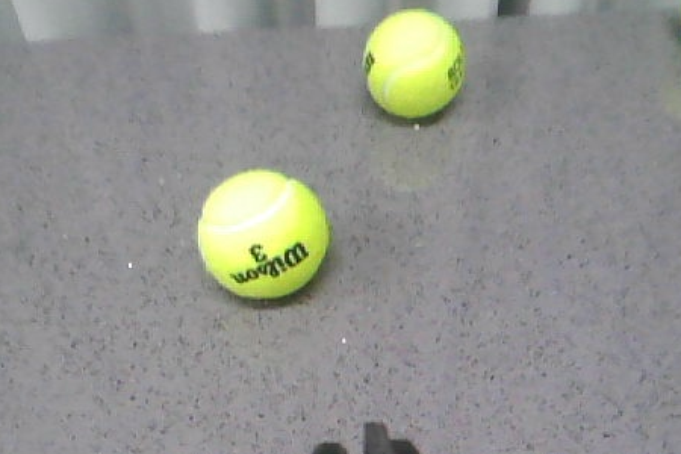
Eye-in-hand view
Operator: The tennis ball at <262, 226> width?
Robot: Roughly 6.6cm
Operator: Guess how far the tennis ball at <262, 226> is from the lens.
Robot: Roughly 36.6cm
